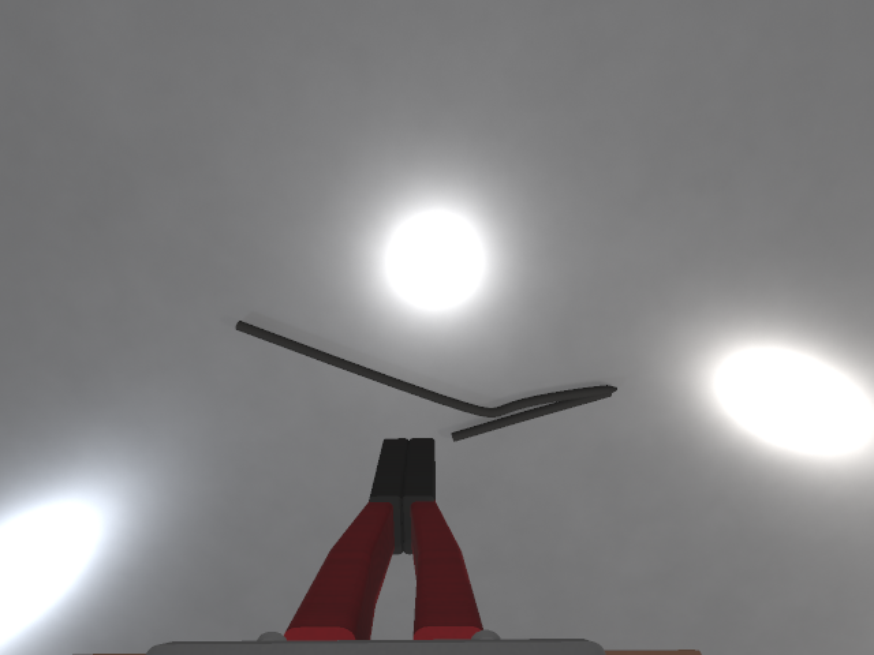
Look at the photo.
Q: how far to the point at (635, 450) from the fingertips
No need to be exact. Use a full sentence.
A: The point at (635, 450) is located 0.24 m from the end effector's fingertips.
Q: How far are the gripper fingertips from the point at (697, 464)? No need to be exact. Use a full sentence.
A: The distance from the fingertips to the point at (697, 464) is 0.27 m.
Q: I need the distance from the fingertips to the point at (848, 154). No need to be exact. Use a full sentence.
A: The distance separating the point at (848, 154) from the fingertips is 0.33 m.
